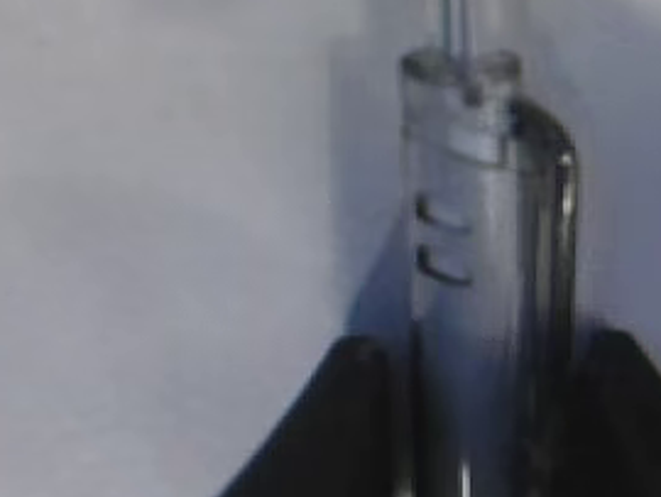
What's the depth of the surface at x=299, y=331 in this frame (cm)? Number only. 12.2
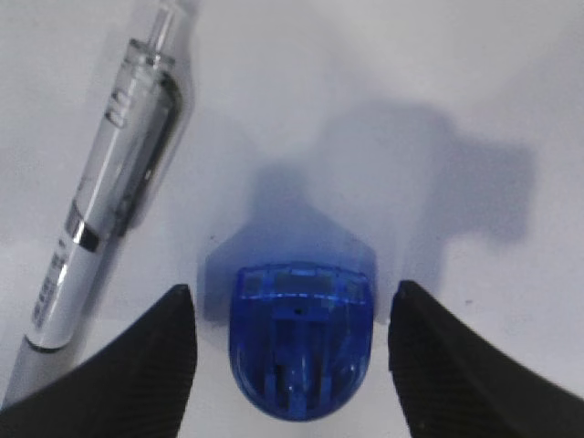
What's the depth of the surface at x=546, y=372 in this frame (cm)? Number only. 13.6
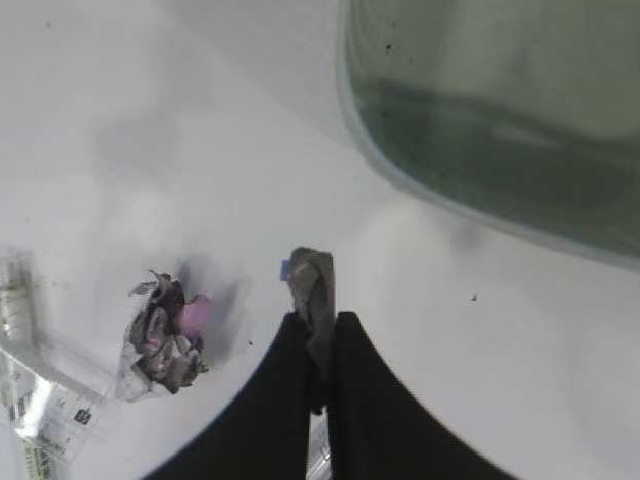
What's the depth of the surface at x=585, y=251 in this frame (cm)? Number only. 20.6
